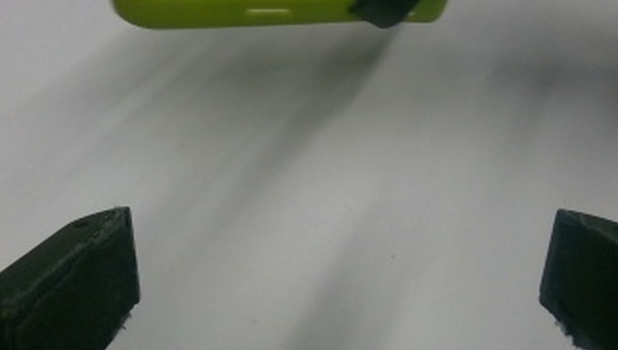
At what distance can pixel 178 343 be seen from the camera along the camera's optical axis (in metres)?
0.17

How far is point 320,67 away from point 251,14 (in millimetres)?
114

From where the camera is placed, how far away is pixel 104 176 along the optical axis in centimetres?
21.0

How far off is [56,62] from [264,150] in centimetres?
14.3

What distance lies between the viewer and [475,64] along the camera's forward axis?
29.2 centimetres

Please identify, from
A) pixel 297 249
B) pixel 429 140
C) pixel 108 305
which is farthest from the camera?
pixel 429 140

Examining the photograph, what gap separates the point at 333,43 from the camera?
0.29 m

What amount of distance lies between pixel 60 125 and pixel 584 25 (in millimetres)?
378

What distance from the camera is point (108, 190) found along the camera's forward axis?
206 millimetres

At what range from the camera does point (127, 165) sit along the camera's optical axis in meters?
0.22

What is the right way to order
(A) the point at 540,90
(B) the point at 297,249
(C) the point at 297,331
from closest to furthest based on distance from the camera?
(C) the point at 297,331, (B) the point at 297,249, (A) the point at 540,90

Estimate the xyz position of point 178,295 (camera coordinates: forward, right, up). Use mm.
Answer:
(180, -57, -53)

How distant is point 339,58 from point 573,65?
169 mm

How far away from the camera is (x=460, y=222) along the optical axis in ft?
0.71

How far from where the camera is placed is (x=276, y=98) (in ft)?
0.83

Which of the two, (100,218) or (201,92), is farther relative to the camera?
(201,92)

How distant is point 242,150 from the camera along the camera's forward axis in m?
0.23

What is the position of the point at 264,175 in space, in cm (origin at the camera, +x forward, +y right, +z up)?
(22.1, -2.3, 0.0)

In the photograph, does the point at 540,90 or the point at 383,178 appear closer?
the point at 383,178

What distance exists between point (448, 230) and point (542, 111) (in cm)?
12.0

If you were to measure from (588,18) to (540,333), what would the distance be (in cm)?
27.4

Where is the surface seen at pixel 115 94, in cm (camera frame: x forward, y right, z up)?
(24.3, -11.3, 4.7)

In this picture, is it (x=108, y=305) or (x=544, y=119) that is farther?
(x=544, y=119)
